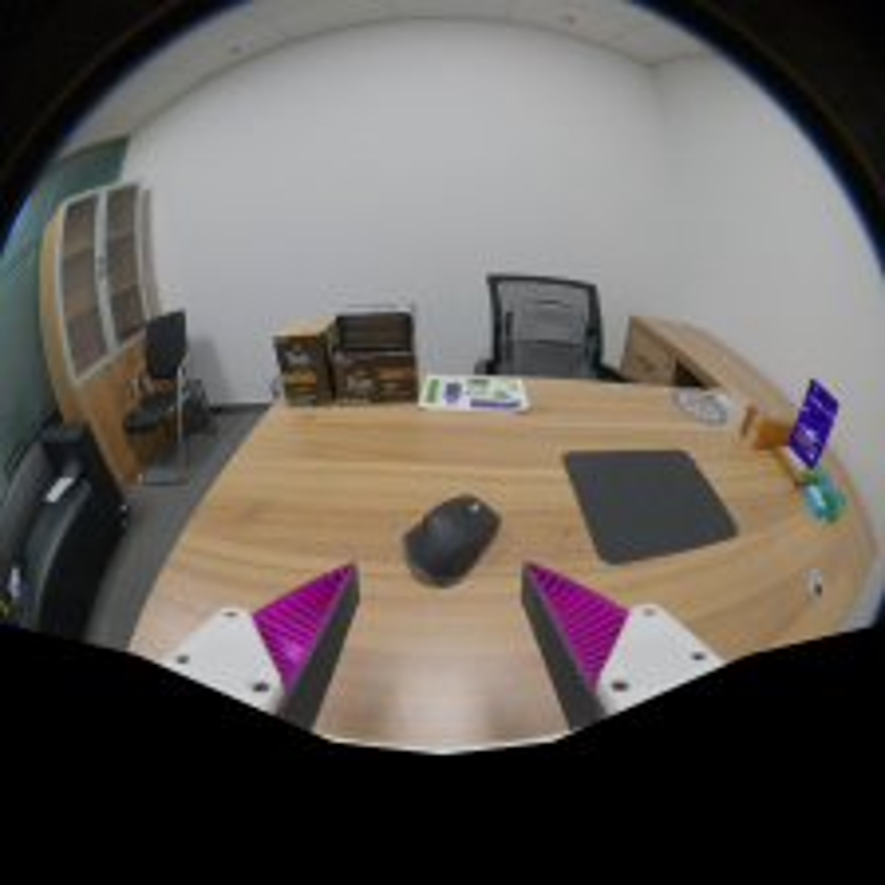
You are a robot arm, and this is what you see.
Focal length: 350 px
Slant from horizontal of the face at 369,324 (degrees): 86 deg
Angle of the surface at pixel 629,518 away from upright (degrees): 89 deg
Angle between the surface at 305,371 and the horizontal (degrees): 88 deg
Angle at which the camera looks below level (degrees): 36 deg
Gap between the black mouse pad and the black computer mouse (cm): 11.4 centimeters
